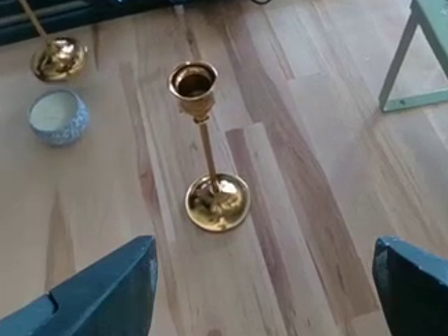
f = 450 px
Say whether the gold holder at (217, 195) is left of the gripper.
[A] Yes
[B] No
A
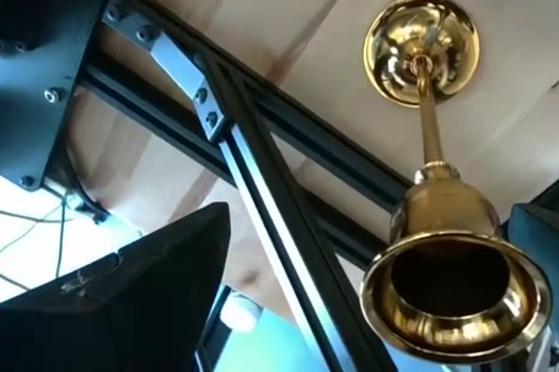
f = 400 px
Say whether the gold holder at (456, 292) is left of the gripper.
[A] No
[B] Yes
A
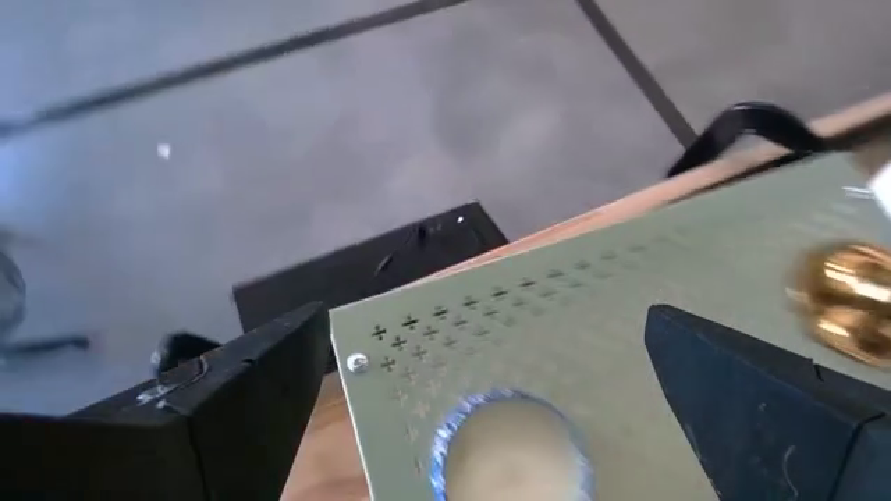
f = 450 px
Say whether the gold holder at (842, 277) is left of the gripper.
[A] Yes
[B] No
B
